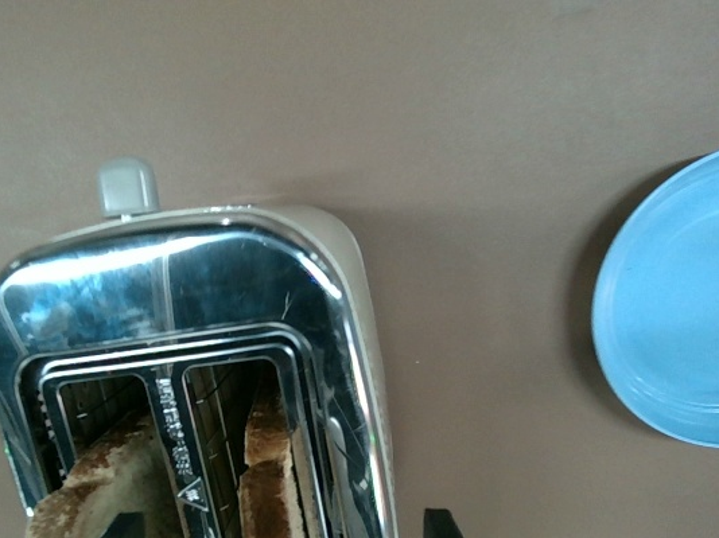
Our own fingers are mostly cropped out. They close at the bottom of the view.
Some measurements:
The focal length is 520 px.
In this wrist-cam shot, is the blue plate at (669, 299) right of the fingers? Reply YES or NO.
YES

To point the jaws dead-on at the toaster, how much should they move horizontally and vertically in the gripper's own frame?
5.0 centimeters left, 6.6 centimeters up

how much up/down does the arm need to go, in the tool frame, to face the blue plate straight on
6.6 centimeters up

